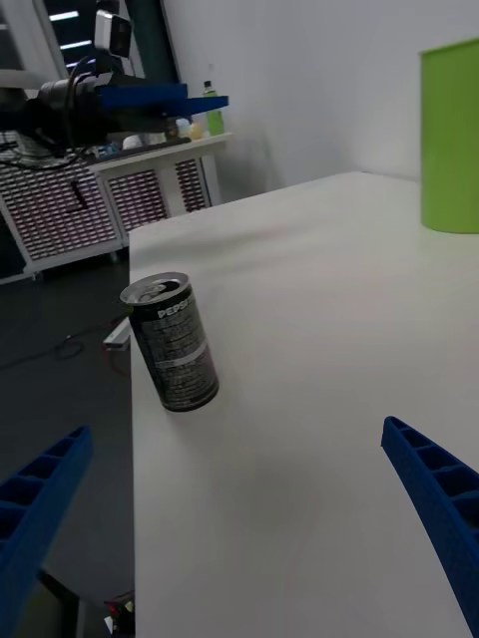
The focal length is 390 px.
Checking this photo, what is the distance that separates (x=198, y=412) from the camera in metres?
0.314

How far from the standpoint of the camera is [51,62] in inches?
115.09

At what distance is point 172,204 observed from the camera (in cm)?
173.4

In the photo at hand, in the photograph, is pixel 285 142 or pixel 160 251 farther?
pixel 285 142

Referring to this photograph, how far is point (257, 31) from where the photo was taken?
1384 mm

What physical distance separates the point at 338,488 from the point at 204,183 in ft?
11.871

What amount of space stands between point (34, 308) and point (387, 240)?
295.8 cm

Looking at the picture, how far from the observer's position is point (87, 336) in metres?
2.353

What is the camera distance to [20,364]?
2211mm

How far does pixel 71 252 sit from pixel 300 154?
8.949 feet

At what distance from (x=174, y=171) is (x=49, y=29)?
222.2 cm

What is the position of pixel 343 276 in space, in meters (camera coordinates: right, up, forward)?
(0.132, 0.055, 0.480)

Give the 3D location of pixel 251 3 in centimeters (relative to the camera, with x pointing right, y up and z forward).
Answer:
(5.8, 111.6, 135.5)

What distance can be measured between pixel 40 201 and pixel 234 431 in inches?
141.85

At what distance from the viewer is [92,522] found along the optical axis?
1.196 meters

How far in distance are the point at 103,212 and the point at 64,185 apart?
371 millimetres

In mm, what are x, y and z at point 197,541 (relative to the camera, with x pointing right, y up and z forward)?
(-21, -123, 217)

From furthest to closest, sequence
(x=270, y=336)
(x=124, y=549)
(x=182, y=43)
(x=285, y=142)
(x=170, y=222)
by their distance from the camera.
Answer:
1. (x=182, y=43)
2. (x=285, y=142)
3. (x=124, y=549)
4. (x=170, y=222)
5. (x=270, y=336)

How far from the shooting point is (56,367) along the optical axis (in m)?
2.095

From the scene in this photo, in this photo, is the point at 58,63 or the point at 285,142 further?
the point at 58,63

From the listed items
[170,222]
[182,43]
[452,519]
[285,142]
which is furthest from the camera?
[182,43]

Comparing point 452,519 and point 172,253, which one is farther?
point 172,253

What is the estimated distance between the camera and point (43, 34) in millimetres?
2841
